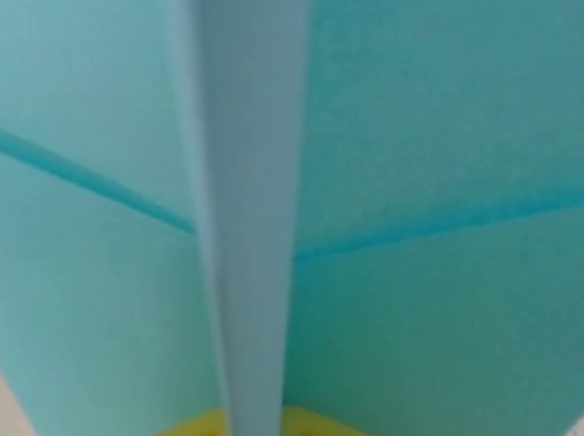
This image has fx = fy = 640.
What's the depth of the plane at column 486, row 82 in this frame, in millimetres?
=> Somewhere near 116 millimetres.
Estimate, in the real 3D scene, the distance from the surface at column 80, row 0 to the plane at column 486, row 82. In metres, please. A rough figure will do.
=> Best guess: 0.08 metres.
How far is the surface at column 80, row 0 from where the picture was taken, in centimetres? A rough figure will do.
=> Roughly 13 centimetres from the viewpoint.
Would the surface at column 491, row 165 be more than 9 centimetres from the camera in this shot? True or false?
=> True.
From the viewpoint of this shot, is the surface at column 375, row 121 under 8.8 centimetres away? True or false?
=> False.
